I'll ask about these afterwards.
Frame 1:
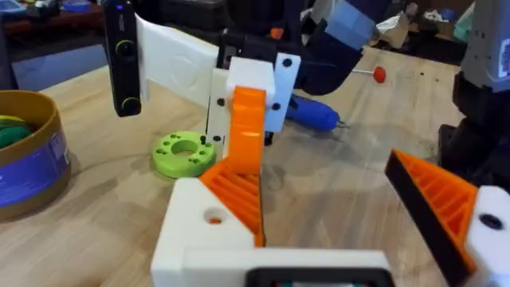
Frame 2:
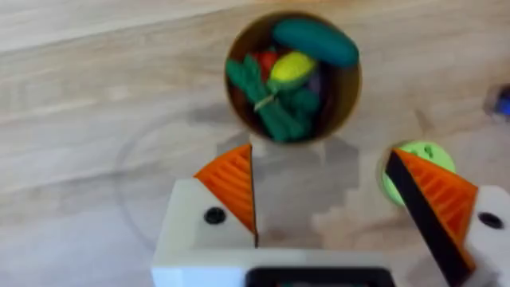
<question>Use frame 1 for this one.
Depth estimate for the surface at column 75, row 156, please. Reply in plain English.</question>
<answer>Approximately 418 mm.</answer>
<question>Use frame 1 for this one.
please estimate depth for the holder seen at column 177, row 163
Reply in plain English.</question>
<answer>It's 392 mm away.</answer>
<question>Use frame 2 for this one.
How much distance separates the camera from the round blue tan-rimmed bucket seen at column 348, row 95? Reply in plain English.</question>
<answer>Approximately 304 mm.</answer>
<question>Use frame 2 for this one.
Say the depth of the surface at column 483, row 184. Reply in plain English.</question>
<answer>Its depth is about 390 mm.</answer>
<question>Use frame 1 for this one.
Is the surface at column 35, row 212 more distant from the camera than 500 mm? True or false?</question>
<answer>false</answer>
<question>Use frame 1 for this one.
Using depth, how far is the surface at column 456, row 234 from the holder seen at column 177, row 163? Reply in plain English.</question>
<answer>About 333 mm.</answer>
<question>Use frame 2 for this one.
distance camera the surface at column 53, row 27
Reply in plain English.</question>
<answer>It's about 376 mm away.</answer>
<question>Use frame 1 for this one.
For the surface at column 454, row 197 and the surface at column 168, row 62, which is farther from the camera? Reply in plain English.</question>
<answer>I think the surface at column 168, row 62.</answer>
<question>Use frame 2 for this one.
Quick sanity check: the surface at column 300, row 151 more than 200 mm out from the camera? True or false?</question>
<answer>true</answer>
